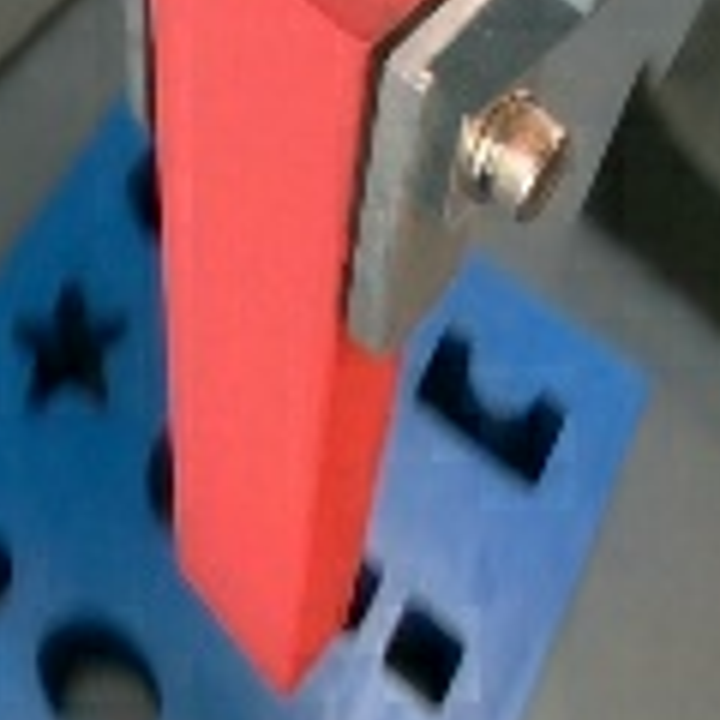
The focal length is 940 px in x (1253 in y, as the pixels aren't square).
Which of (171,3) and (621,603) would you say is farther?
(621,603)

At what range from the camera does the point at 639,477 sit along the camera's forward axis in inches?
16.29

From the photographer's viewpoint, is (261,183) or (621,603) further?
(621,603)

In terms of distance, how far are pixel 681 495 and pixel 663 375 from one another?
4.3cm

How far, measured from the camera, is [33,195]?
16.88 inches

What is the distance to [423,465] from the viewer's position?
34.6 cm

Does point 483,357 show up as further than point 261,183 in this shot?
Yes

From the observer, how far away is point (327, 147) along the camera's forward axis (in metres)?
0.123

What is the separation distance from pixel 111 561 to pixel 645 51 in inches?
13.55

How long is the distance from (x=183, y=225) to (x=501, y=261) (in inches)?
11.94

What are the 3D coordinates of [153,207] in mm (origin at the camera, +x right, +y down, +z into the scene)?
(-94, -52, 420)

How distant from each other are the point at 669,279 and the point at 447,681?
0.185 metres

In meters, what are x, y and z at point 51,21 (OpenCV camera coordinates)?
(-0.159, -0.132, 0.469)

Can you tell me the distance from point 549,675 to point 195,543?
0.198 m

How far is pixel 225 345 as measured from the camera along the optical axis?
0.168m

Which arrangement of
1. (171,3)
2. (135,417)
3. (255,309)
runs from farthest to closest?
(135,417) > (255,309) > (171,3)

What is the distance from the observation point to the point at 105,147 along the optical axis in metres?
0.382

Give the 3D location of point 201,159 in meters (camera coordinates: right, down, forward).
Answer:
(-0.025, -0.024, 0.145)

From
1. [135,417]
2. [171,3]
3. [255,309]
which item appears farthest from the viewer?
[135,417]

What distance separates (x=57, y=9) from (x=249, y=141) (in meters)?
0.380

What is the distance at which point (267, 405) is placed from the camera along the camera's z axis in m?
0.168

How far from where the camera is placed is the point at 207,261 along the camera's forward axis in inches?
6.26

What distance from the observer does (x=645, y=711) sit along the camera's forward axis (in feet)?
1.233
